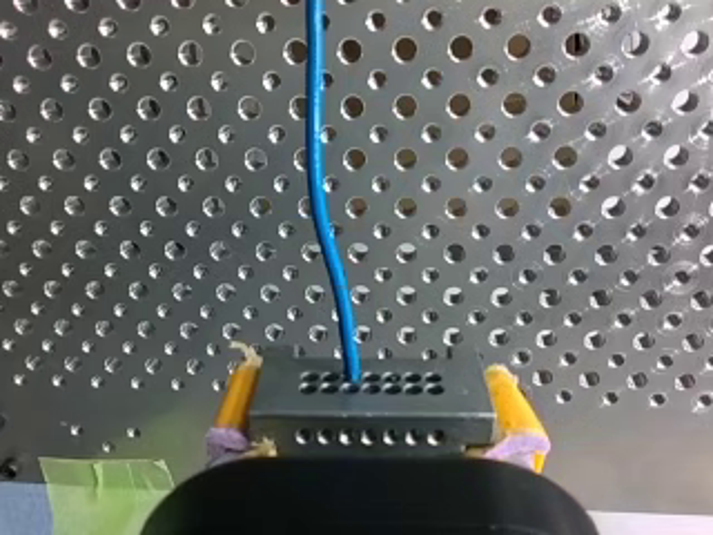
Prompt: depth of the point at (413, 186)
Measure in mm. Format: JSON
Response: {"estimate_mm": 256}

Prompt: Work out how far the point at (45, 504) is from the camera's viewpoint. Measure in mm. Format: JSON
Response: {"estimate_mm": 358}

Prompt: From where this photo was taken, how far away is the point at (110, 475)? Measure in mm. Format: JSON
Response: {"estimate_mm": 344}

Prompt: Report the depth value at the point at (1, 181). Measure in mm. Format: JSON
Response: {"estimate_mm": 281}

